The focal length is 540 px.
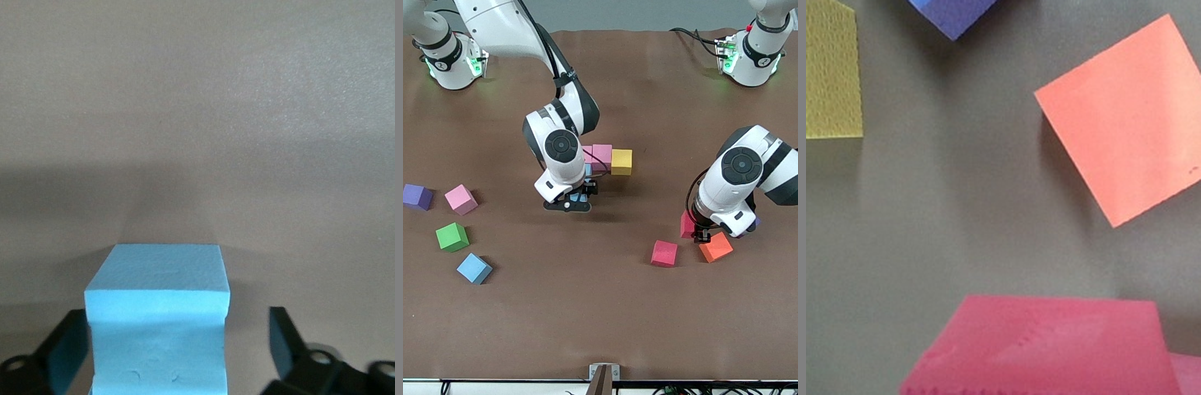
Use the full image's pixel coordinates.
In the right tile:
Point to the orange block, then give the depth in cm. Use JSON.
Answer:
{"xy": [1137, 136], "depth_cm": 20.7}

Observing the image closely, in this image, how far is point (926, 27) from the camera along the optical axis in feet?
0.896

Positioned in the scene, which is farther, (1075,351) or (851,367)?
(851,367)

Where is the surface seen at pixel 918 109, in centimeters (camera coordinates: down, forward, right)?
(-4.3, 27.8, -4.0)

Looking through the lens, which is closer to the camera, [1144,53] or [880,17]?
[1144,53]

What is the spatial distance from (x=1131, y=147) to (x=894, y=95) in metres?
0.128

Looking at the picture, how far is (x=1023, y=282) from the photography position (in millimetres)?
281

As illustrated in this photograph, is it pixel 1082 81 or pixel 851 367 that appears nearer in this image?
pixel 1082 81

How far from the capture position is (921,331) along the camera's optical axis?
0.292 m

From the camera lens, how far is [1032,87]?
0.270 metres

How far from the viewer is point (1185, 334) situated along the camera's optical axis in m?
0.273

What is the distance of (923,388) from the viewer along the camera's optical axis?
0.377 ft

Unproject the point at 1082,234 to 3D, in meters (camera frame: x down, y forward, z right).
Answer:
(0.019, 0.275, 0.041)

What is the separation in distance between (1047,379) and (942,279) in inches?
6.93

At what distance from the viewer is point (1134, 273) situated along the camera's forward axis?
27.3 cm

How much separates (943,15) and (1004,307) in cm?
13.3

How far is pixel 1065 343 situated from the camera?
133mm

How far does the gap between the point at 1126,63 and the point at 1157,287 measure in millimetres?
124
